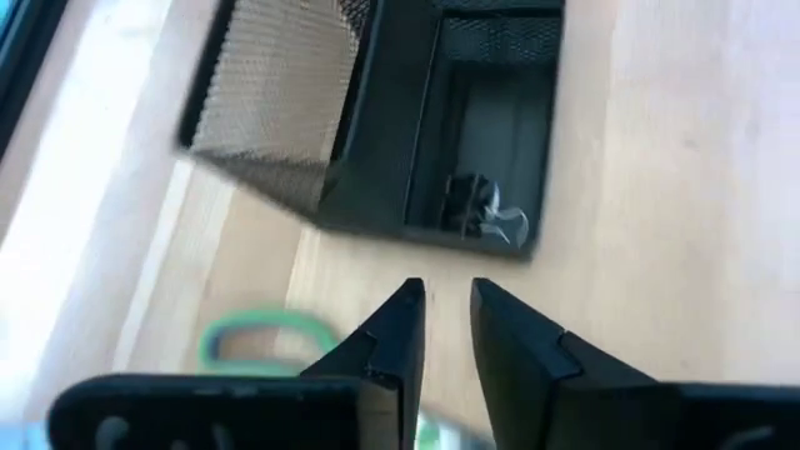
### If the photo were cut vertically halfway between the black clip at pixel <481, 216> and the green-handled scissors at pixel <265, 338>, would the green-handled scissors at pixel <265, 338> be on the left or right piece?
Left

### To centre the green-handled scissors at pixel <265, 338> in a zoomed-in view, which direction should the image itself be dragged, left or right?
Right

